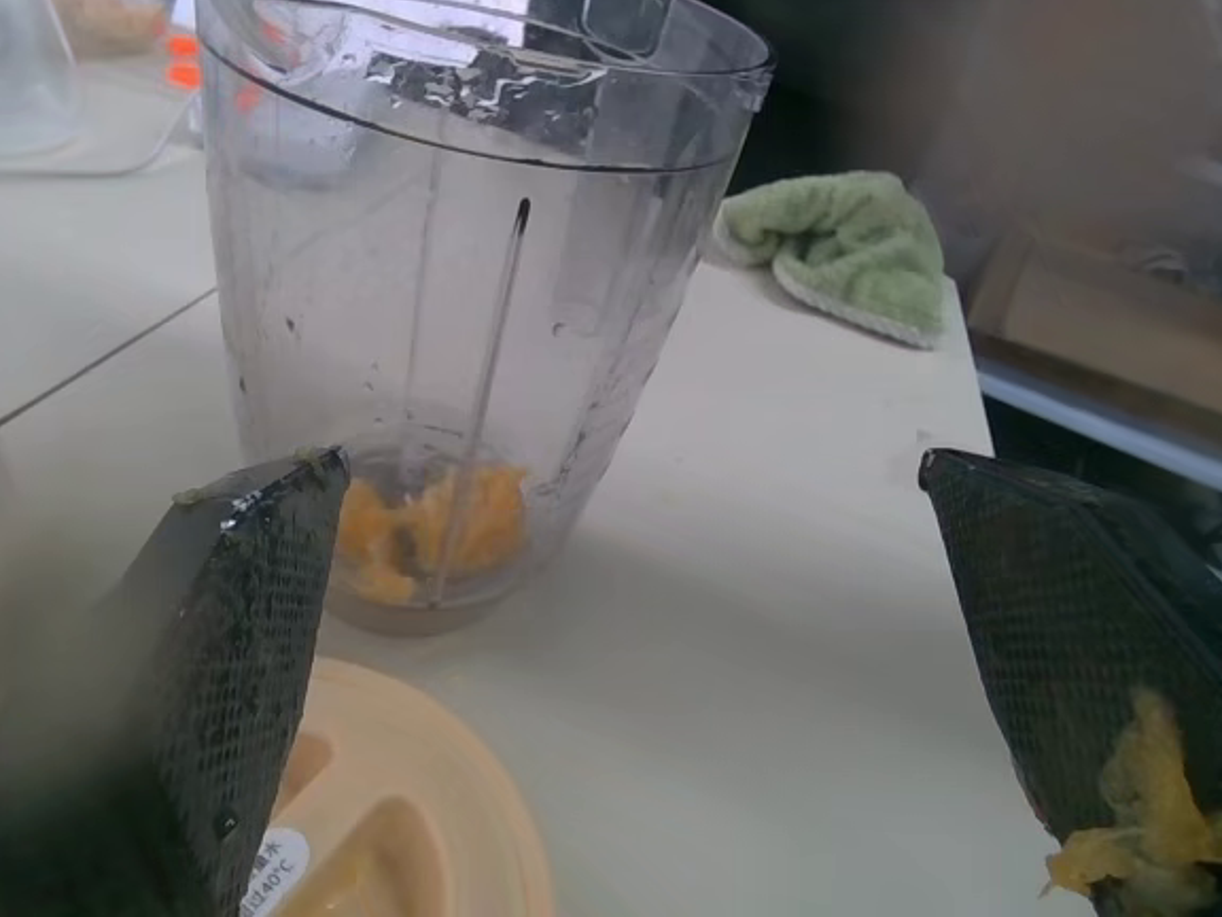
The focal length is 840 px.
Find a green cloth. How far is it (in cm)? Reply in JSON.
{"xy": [849, 243], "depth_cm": 49.0}
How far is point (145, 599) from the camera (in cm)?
6.2
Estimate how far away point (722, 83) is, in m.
0.158
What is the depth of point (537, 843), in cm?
18.7
